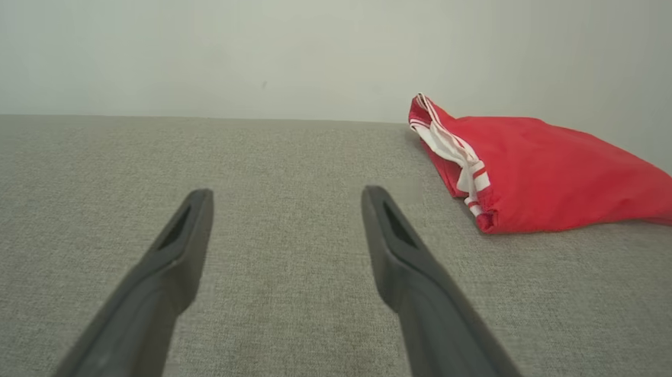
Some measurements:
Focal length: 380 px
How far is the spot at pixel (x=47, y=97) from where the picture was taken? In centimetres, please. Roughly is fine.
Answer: I'd estimate 58 centimetres.
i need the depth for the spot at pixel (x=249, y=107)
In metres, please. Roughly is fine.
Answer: The spot at pixel (x=249, y=107) sits about 0.60 metres away.
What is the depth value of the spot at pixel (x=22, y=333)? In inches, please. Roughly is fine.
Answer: 7 inches, roughly.
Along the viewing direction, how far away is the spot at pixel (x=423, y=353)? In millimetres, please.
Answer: Roughly 71 millimetres.
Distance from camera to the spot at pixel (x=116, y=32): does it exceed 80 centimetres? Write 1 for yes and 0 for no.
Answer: 0
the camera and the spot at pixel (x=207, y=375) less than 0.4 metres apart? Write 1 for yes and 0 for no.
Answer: 1
